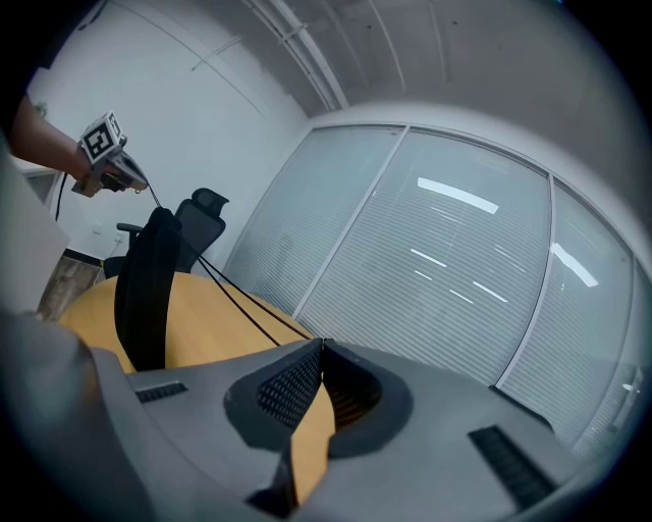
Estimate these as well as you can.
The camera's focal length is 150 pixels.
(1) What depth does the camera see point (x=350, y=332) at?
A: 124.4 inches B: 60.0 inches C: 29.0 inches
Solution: C
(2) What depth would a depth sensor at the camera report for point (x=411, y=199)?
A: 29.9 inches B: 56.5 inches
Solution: A
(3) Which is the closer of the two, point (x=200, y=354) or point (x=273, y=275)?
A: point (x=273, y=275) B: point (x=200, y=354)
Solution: B
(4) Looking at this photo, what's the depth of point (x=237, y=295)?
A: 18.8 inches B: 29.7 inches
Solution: B
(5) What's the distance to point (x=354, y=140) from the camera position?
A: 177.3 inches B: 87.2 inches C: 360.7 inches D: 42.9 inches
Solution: D
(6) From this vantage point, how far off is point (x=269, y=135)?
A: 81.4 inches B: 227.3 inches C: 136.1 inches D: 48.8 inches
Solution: D
